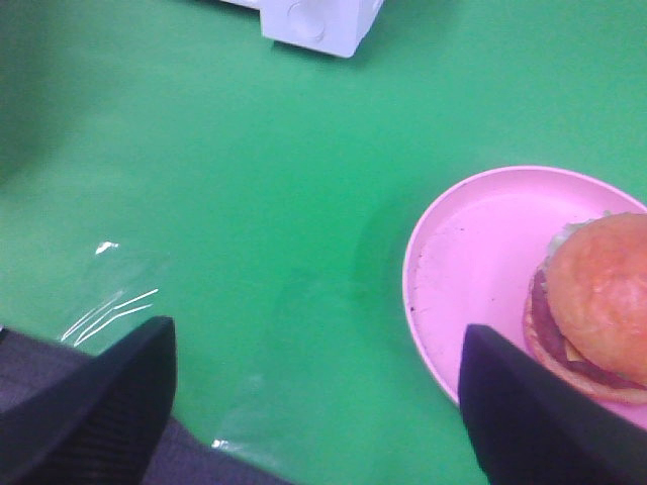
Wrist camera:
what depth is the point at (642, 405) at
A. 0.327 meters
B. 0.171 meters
A
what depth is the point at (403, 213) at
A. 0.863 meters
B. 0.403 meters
B
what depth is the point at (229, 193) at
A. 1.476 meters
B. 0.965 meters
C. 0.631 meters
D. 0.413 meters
D
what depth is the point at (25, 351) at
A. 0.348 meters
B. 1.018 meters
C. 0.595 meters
A
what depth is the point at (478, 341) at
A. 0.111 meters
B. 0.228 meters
A
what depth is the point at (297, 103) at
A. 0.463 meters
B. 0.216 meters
A
